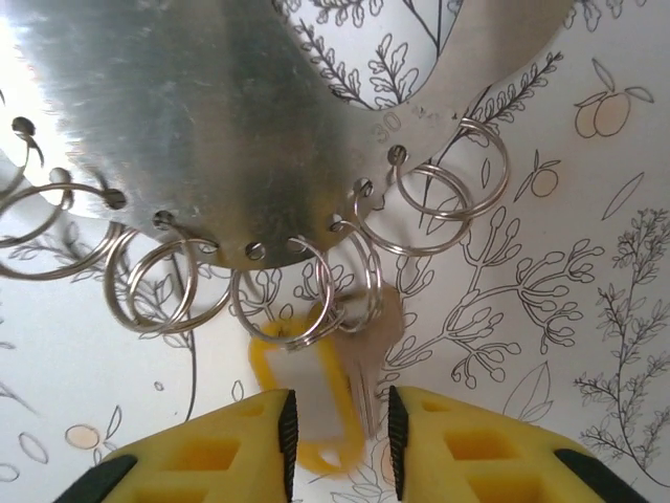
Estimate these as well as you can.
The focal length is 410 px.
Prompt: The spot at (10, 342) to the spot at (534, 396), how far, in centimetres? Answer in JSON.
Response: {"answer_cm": 14.3}

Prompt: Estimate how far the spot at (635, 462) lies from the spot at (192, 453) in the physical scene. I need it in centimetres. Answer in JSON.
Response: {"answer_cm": 16.5}

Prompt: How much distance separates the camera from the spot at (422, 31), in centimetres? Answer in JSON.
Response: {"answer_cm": 7.9}

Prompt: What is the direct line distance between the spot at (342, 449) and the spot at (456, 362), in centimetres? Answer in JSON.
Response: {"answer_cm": 4.3}

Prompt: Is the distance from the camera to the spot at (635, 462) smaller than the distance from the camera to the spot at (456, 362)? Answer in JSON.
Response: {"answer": false}

